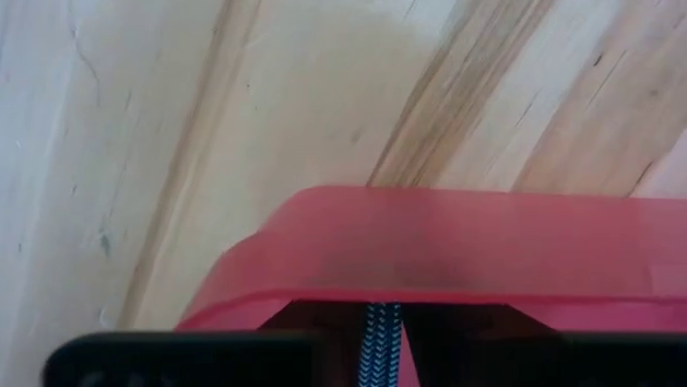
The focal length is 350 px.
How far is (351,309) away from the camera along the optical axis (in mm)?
67

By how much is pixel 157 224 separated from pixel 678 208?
16.9 cm

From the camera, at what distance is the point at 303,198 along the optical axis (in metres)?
0.099

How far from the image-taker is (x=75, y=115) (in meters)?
0.099

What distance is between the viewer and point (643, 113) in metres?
0.108

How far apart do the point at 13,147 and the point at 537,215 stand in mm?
147

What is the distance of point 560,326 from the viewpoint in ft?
0.407

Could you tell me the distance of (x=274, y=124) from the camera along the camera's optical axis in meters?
0.103

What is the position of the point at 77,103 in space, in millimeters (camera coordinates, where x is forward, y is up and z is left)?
(98, 25, 73)

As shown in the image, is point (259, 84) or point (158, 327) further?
point (158, 327)

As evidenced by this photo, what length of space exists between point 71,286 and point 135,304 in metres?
0.020

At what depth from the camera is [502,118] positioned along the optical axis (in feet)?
0.349

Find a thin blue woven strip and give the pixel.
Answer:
(379,328)

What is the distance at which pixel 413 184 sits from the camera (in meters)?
0.111

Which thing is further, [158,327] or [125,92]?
[158,327]

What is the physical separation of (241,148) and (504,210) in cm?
7.7

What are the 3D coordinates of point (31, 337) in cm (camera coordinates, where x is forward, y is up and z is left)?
(12.0, -4.9, 10.6)

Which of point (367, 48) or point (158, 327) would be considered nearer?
point (367, 48)
